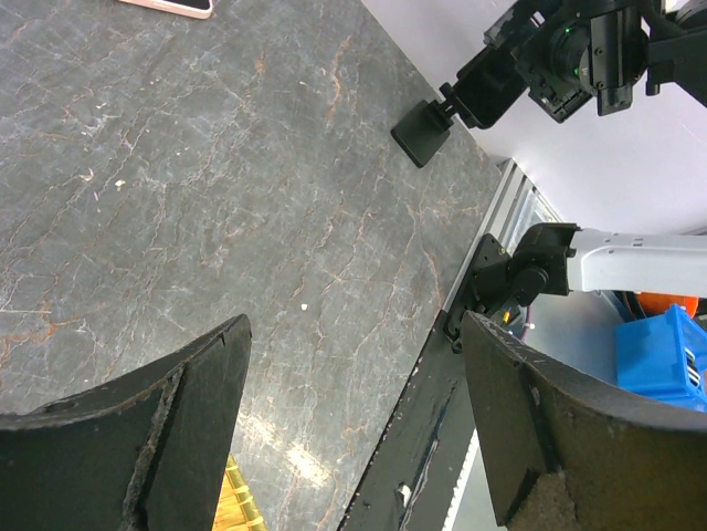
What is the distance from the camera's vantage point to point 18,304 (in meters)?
0.309

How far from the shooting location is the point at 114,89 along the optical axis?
39.8cm

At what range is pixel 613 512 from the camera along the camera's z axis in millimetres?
62

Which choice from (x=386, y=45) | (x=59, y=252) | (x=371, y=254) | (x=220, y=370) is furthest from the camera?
(x=386, y=45)

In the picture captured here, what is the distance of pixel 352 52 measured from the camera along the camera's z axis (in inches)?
24.36

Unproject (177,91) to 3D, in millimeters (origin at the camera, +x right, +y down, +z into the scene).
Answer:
(-185, -178, 436)

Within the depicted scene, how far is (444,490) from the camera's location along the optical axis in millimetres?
476

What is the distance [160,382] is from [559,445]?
0.077m

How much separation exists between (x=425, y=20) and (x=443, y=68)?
8.0cm

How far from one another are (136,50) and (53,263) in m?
0.231

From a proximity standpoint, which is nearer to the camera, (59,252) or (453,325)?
(59,252)

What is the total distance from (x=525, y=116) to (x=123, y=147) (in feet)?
2.034

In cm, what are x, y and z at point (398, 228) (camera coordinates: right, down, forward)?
(5.0, -5.0, 56.4)

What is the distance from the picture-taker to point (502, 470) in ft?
0.343

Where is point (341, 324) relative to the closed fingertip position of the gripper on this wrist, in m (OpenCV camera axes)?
(-0.018, 0.043, 0.319)

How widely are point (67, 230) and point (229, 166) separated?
16.1cm

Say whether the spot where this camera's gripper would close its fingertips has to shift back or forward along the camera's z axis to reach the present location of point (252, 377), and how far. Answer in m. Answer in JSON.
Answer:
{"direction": "forward", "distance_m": 0.243}

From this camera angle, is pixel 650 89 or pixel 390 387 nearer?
pixel 650 89

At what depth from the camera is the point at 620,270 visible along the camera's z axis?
18.14 inches

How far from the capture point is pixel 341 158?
0.543 metres

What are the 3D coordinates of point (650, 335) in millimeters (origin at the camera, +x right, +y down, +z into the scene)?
(510, 121, 754)

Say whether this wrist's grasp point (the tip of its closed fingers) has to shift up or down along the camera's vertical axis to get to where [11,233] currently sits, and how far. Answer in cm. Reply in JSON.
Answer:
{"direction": "up", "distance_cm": 4.3}

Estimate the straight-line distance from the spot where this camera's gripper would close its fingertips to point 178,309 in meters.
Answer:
0.273

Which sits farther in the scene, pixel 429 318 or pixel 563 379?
pixel 429 318

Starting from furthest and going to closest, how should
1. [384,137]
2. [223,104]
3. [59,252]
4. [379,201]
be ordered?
[384,137]
[379,201]
[223,104]
[59,252]

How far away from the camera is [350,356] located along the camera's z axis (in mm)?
462

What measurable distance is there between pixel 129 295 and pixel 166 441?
1.006 feet
